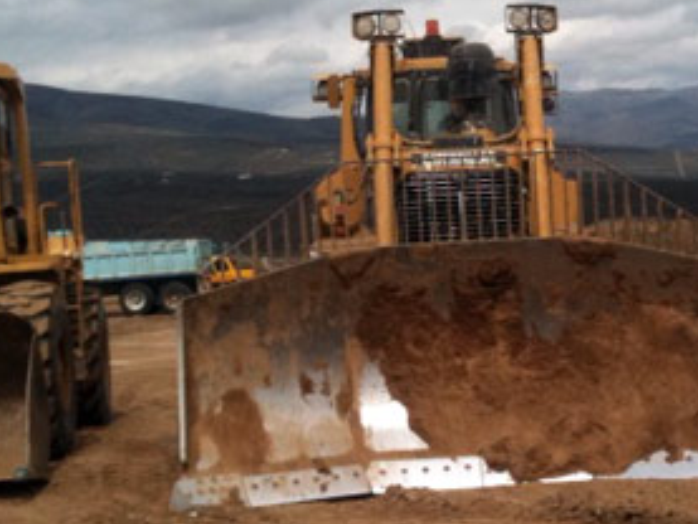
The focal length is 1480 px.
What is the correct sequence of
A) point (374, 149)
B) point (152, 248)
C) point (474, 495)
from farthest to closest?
point (152, 248) → point (374, 149) → point (474, 495)

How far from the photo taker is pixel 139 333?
27392 millimetres

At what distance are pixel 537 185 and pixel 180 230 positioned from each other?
39.0 m

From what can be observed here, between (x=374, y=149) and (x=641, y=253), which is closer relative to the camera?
(x=641, y=253)

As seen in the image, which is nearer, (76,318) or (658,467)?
(658,467)

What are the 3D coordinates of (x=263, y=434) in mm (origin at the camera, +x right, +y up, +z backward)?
(-453, -920, -7978)

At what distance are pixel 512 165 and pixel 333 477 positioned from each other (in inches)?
148

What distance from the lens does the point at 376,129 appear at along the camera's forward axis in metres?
11.4

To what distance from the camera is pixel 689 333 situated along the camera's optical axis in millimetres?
8039

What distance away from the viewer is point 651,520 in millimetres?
6834

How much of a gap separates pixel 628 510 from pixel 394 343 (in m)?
1.81

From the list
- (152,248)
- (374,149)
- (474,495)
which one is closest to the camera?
(474,495)

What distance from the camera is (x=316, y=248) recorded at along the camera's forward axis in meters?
10.8

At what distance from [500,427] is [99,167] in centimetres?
5843

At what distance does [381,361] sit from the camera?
823cm

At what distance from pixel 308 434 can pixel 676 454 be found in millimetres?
1980

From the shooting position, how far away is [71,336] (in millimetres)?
11023

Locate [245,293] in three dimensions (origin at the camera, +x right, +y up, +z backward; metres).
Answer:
(-0.56, -0.17, -8.13)

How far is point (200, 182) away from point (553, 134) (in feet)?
158

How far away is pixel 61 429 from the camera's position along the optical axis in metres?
10.00

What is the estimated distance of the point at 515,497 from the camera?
751cm

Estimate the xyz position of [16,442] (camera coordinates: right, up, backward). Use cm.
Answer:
(-195, -106, -897)

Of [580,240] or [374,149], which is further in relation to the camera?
[374,149]
